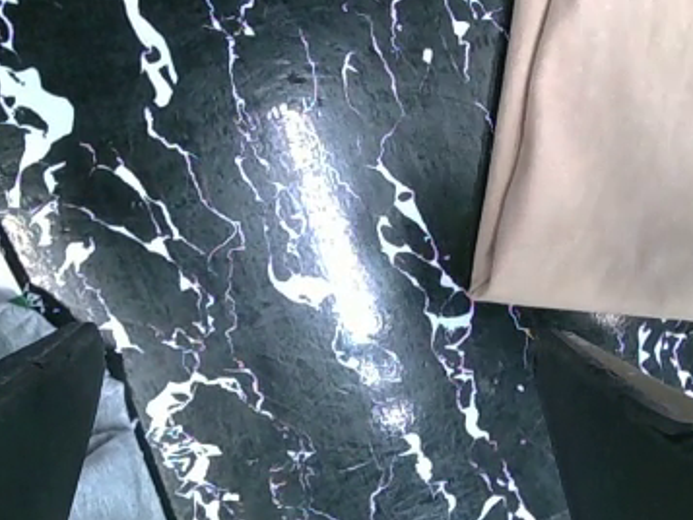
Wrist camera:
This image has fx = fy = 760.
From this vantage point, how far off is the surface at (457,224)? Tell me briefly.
The estimated depth of the surface at (457,224) from the camera is 370 mm.
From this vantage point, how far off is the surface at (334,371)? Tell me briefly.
The estimated depth of the surface at (334,371) from the camera is 364 mm.
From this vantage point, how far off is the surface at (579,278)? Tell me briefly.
The estimated depth of the surface at (579,278) from the camera is 380 mm.
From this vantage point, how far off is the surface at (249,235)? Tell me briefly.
The estimated depth of the surface at (249,235) from the camera is 340 mm.
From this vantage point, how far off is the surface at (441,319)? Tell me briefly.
The estimated depth of the surface at (441,319) from the camera is 377 mm.
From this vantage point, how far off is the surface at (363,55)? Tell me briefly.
The estimated depth of the surface at (363,55) from the camera is 342 mm.
